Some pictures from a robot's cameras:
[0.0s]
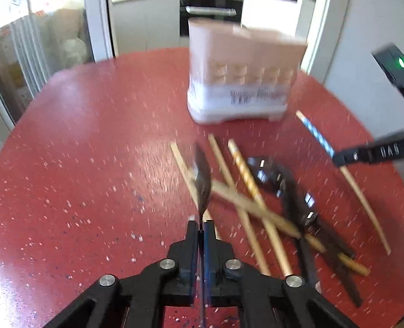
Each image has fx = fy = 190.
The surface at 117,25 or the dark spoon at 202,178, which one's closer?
the dark spoon at 202,178
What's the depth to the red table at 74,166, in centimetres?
23.6cm
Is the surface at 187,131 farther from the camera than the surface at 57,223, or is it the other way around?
the surface at 187,131
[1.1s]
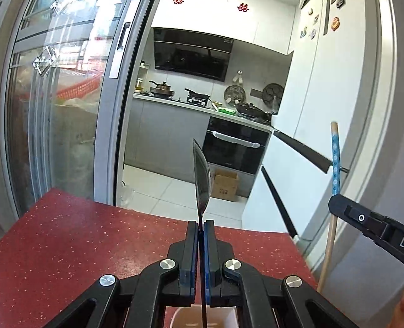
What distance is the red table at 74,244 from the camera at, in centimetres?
32.1cm
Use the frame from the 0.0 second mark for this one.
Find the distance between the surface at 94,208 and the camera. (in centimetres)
19.9cm
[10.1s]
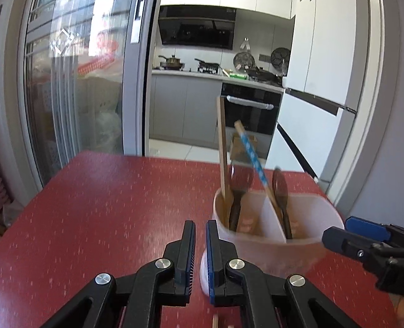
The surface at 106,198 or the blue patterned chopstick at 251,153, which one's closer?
the blue patterned chopstick at 251,153
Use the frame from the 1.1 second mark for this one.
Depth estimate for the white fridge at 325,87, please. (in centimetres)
62.7cm
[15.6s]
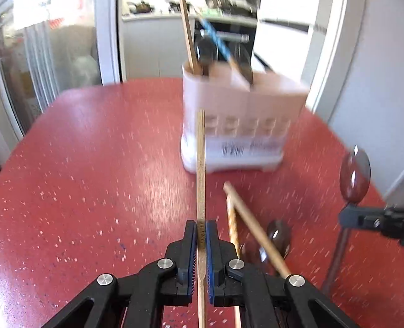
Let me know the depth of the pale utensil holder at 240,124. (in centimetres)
22.9cm
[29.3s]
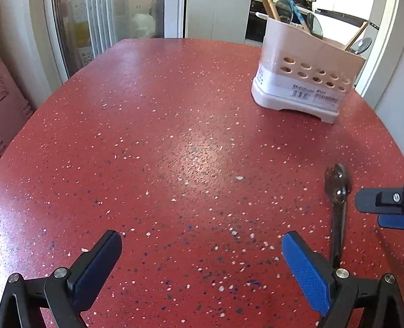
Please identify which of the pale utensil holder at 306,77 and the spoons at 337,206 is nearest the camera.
the spoons
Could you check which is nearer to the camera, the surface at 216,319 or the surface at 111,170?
the surface at 216,319
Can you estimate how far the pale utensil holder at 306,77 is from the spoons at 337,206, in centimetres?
17.4cm
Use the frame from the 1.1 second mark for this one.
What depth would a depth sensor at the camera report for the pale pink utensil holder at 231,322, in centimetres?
15.5cm
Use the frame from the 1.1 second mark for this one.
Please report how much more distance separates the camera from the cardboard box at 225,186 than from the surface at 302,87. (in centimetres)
91.1cm
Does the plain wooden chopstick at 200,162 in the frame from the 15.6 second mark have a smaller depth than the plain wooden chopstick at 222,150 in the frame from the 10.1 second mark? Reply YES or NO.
YES
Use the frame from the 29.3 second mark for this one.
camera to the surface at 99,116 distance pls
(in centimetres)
24.0cm
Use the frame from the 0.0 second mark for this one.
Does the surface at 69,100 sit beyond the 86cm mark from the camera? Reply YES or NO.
NO
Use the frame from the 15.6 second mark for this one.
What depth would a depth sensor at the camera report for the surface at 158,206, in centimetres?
23.7cm
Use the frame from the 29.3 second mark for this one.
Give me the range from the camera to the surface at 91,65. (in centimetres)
38.1cm
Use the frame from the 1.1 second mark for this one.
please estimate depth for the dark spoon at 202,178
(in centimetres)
10.9cm
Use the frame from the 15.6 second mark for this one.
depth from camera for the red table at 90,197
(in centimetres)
23.6cm
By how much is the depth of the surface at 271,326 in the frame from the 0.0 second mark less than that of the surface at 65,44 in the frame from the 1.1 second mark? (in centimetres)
35.3cm
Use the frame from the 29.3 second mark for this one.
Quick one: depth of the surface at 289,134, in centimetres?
23.8cm
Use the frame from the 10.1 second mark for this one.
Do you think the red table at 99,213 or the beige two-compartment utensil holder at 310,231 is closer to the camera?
the beige two-compartment utensil holder
